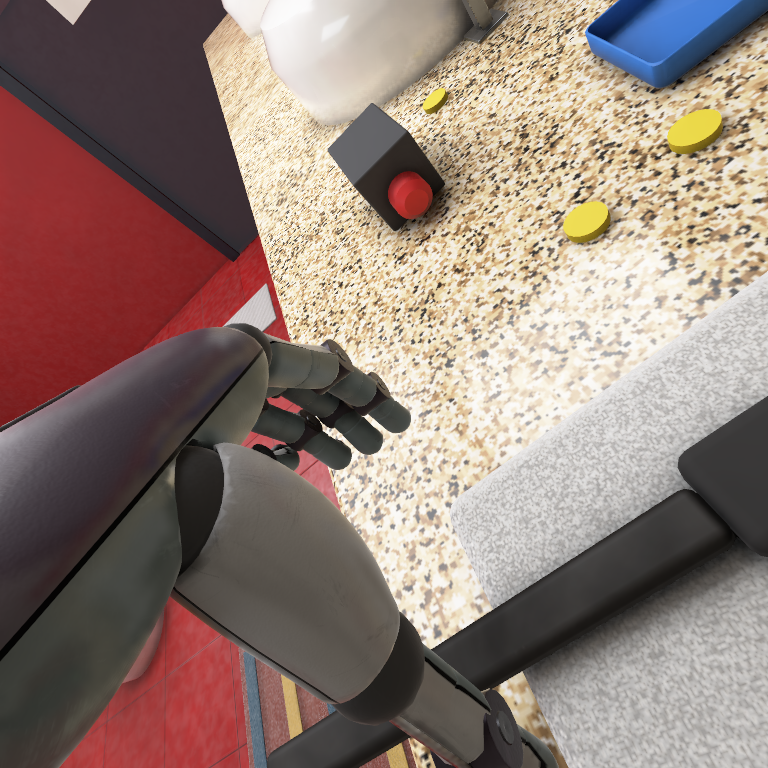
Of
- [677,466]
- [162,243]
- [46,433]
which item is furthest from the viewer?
[162,243]

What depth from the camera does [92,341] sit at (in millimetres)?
3384

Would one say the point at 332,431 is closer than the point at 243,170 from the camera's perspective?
Yes

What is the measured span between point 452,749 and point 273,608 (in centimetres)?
6.2

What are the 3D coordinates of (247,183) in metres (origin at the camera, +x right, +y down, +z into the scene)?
(-0.283, -0.416, 0.999)

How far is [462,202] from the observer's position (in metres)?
0.524

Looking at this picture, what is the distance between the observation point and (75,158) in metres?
2.665

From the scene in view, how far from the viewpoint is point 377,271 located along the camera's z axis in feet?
1.850

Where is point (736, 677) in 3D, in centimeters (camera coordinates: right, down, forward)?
(13.8, 11.5, 18.8)

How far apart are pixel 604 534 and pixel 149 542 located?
0.230 m

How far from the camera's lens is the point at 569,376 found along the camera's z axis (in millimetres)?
352

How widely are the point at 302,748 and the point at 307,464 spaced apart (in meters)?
1.599

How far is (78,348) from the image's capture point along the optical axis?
3.385 meters

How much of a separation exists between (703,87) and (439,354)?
0.307 meters

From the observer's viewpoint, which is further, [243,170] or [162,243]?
[162,243]

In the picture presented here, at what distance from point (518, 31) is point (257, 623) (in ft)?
2.459

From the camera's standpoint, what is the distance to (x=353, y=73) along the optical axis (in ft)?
2.399

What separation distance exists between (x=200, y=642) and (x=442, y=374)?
1790 millimetres

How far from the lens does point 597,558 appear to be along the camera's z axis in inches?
8.69

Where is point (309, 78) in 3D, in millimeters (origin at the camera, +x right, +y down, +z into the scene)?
(-119, -488, 769)

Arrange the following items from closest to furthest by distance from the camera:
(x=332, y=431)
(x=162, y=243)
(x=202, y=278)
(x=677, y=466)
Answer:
(x=677, y=466) → (x=332, y=431) → (x=162, y=243) → (x=202, y=278)

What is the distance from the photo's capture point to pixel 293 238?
74.4 centimetres

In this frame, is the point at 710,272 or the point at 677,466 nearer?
the point at 677,466
